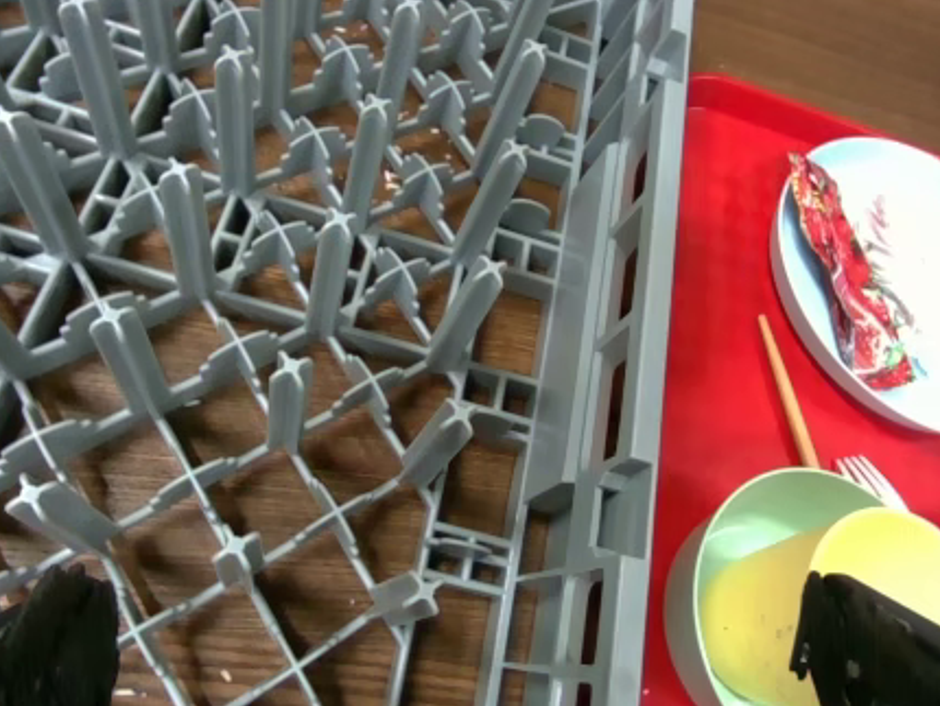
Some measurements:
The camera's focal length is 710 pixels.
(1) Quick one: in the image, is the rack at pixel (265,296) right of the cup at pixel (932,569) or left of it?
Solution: left
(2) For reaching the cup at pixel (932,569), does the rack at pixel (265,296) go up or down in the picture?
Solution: down
